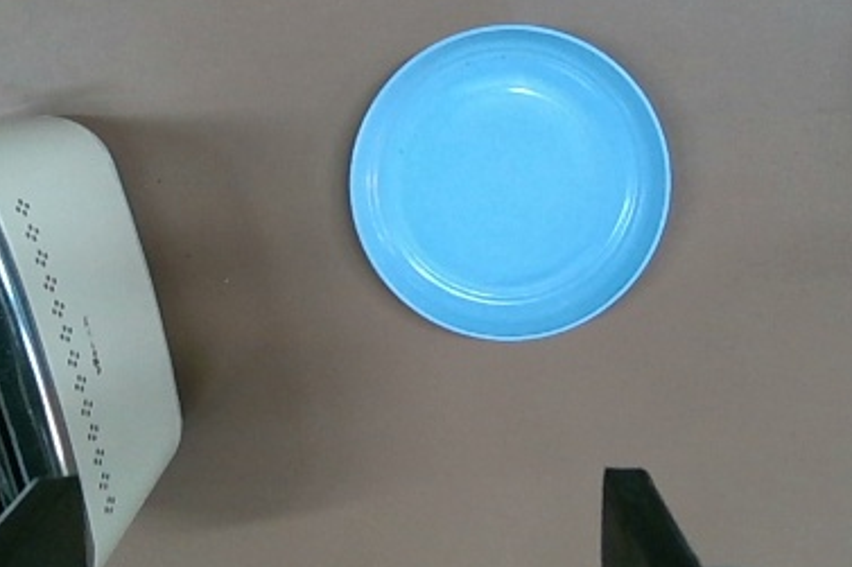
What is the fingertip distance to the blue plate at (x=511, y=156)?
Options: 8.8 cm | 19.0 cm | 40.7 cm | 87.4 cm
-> 40.7 cm
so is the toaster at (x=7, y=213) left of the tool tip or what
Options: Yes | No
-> Yes
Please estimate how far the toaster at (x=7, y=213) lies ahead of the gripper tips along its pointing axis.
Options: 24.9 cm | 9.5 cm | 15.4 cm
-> 24.9 cm
